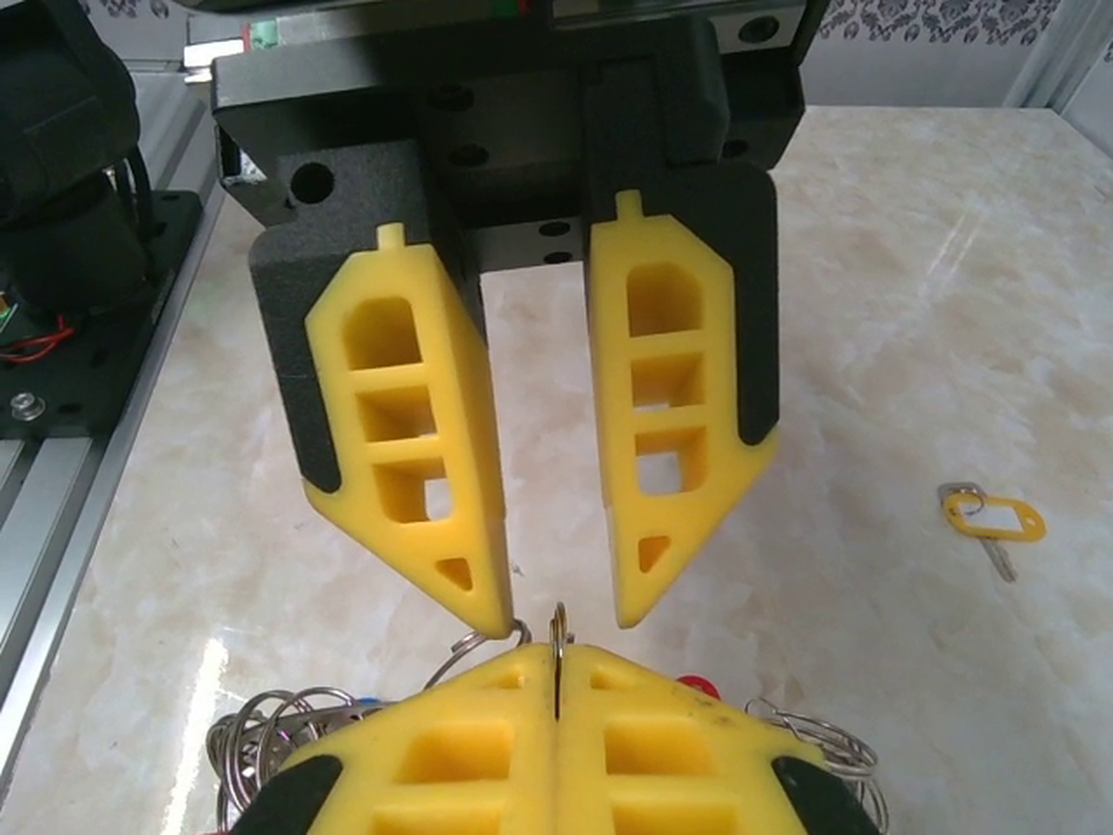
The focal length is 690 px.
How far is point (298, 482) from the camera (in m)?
0.31
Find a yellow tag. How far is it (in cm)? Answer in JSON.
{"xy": [992, 517], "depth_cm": 32.1}
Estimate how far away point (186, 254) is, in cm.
41.4
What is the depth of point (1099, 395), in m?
0.38
